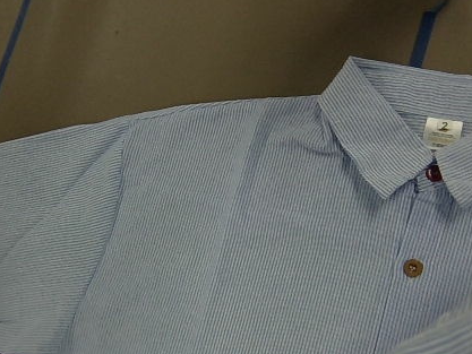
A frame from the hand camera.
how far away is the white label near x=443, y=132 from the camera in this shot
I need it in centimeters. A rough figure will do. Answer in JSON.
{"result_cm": 39}
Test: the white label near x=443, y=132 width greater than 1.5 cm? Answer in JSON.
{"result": true}
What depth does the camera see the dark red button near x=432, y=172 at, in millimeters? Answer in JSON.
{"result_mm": 387}
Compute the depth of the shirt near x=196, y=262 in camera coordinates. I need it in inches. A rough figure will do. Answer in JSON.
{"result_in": 17}
